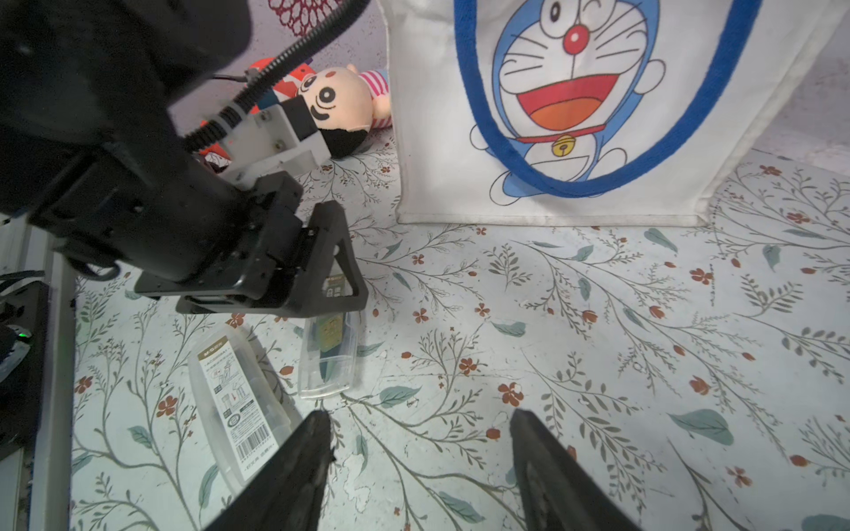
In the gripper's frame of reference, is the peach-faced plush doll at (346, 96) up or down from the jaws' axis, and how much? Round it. up 9 centimetres
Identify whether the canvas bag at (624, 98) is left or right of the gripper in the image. right
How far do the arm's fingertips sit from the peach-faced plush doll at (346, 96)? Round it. roughly 40 centimetres
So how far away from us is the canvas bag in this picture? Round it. roughly 24 centimetres
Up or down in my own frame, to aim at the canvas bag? up
